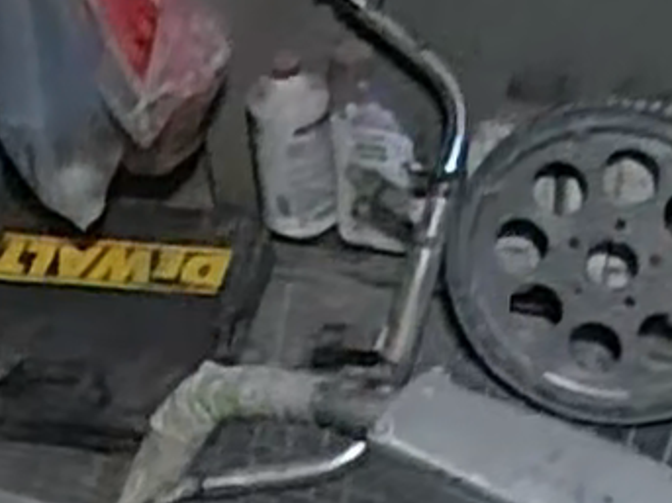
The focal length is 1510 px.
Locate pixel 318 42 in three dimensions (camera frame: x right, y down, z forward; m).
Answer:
(-0.017, -0.202, 1.461)

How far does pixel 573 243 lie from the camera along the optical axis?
142.3 centimetres

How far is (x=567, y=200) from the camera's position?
4.716 ft

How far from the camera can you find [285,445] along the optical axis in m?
1.400

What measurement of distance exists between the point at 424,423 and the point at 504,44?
113.9 cm

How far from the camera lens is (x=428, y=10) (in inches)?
62.65

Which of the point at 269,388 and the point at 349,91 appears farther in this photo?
the point at 349,91

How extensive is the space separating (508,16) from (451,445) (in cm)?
111.2

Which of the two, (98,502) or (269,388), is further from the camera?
(98,502)

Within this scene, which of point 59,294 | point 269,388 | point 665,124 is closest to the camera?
point 269,388

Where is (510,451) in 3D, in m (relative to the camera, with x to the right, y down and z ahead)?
(0.055, 0.063, 0.480)

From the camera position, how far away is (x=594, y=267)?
1.428 meters

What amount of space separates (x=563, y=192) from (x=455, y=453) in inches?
38.20

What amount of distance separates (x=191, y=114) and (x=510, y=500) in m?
0.985

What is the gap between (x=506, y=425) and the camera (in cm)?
49.0

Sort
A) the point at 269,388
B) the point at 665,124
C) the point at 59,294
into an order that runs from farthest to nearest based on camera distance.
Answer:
the point at 59,294 > the point at 665,124 > the point at 269,388

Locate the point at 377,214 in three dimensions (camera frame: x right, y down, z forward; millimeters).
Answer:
(40, -37, 1496)

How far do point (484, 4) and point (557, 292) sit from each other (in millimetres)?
316

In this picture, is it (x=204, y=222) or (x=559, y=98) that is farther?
(x=204, y=222)

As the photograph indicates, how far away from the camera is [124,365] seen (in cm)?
147.8

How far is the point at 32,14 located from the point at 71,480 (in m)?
0.452

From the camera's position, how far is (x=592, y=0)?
1506mm

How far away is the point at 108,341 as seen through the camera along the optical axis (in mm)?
1490
